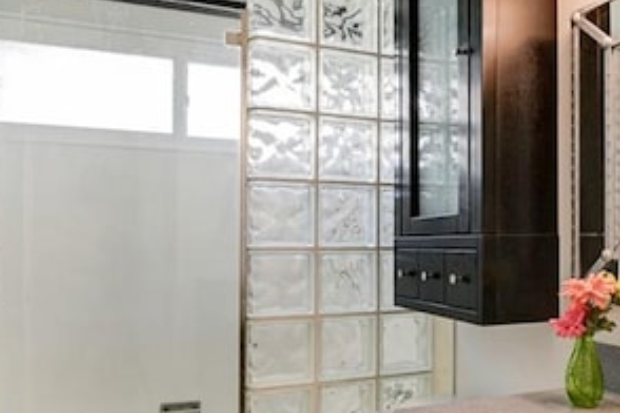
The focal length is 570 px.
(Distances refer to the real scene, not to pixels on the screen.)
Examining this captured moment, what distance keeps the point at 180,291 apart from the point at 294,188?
890 mm

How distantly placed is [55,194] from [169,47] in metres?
0.73

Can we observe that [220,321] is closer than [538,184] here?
No

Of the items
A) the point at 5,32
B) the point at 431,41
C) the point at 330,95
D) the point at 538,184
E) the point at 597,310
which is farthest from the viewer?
the point at 5,32

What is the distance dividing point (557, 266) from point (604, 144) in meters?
0.29

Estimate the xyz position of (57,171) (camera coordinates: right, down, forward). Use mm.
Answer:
(-957, -119, 2306)

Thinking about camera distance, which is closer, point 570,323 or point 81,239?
point 570,323

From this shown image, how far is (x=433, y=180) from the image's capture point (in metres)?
1.45

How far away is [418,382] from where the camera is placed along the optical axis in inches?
73.0

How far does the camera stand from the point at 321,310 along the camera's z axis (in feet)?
5.80

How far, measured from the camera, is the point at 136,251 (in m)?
2.39

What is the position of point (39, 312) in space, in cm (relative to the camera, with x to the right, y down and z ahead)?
(-104, 42, 226)

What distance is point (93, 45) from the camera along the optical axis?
2349 millimetres

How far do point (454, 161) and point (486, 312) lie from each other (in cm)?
37

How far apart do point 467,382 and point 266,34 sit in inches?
47.9

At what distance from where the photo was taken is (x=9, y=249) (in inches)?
87.4

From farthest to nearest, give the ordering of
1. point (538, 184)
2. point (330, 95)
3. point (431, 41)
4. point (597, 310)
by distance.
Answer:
point (330, 95) → point (431, 41) → point (538, 184) → point (597, 310)

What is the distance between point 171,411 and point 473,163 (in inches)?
67.6

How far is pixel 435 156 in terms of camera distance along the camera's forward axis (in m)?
1.45

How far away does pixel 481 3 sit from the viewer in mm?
1261

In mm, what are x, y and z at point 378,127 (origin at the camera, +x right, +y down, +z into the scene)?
(231, -248, 1863)

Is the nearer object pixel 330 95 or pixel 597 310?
pixel 597 310

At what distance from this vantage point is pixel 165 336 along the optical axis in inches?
93.2
